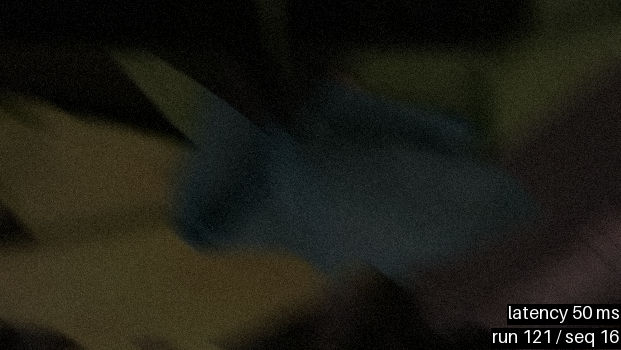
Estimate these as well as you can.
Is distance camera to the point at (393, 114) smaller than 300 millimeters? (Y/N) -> Y
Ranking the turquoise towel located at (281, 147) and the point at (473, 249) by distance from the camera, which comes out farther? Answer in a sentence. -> The point at (473, 249) is the more distant one.
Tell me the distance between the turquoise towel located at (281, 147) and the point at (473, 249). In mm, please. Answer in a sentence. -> It comes to 249 millimeters.
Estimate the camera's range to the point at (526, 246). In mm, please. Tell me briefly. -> Estimated at 292 millimeters.
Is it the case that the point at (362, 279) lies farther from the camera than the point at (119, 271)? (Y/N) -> Y
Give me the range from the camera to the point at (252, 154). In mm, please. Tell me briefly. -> 139 millimeters.
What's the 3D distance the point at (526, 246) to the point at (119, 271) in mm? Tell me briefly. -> Around 338 millimeters.
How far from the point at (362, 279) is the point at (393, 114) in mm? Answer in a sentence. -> The distance is about 181 millimeters.
